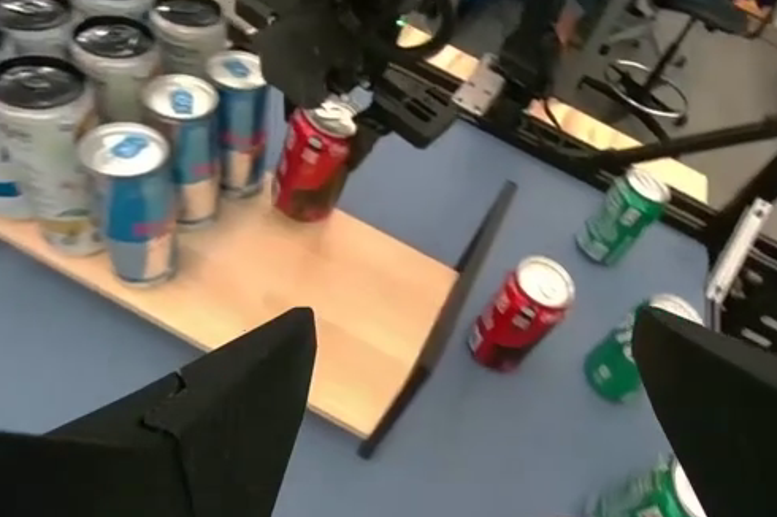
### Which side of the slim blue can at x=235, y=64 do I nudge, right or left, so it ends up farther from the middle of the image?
Right

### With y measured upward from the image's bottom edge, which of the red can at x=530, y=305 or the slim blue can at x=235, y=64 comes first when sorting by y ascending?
The red can

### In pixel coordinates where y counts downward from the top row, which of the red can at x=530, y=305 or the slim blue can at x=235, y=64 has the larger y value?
The red can

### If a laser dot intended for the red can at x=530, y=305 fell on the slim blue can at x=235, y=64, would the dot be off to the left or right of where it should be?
Left

